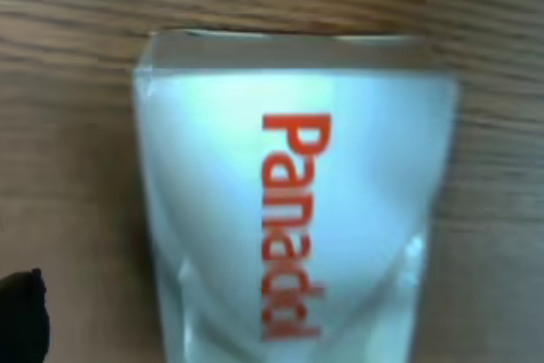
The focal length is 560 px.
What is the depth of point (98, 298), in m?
0.132
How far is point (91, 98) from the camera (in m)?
0.110
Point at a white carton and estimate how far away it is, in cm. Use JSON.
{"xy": [295, 125], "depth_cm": 8.6}
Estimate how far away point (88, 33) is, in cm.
10.5
